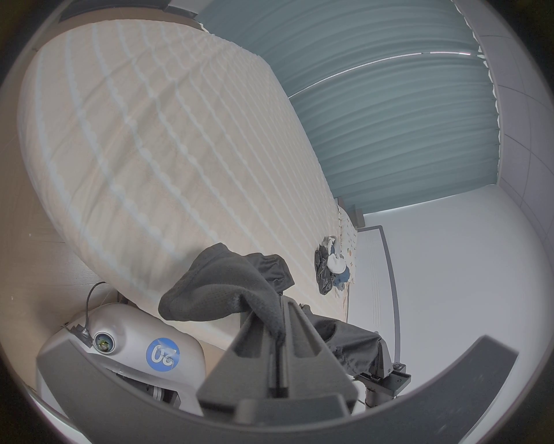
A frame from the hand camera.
The spot at pixel (184, 111) has a depth from the camera of 0.256 m.
In the real scene, the spot at pixel (408, 233) and the spot at pixel (414, 231) are separated by 0.079 m, point to point.
In the depth comparison of the spot at pixel (332, 254) and the spot at pixel (247, 216), the closer one is the spot at pixel (247, 216).
The z-distance from the camera to the spot at pixel (220, 157) is 0.337 m.
The camera is separated from the spot at pixel (408, 233) by 1.320 m.
The Euclidean distance from the spot at pixel (220, 157) to the spot at pixel (368, 246) measures 1.685 m.
The distance from the camera to the spot at pixel (368, 246) is 1.485 m.
Judging by eye, the spot at pixel (414, 231) is 1.299 m from the camera.
